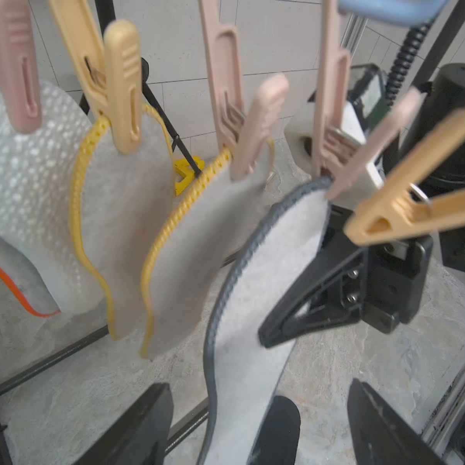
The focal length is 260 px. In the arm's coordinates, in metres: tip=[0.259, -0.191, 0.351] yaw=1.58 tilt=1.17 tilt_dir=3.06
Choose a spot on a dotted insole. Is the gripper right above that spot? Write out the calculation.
Dotted insole: pixel (20, 189)
Where the gripper would land: (208, 450)
Error right in the image ≈ -0.123 m
Error up in the image ≈ 0.081 m
Image right, in the arm's axes = (cos(yaw), sin(yaw)) = (cos(1.58), sin(1.58)) = (-0.009, 1.000)
Image up, in the arm's axes = (-sin(yaw), cos(yaw)) = (-1.000, -0.009)
Move = error right × image right + error up × image up = -0.123 × (-0.009, 1.000) + 0.081 × (-1.000, -0.009) = (-0.080, -0.124) m
Target = tip + move = (0.259, -0.191) + (-0.080, -0.124) = (0.179, -0.315) m
Length of the move = √((-0.080)² + (-0.124)²) = 0.148 m
Lined up (within 0.02 m)? 0.148 ≥ 0.02, so no
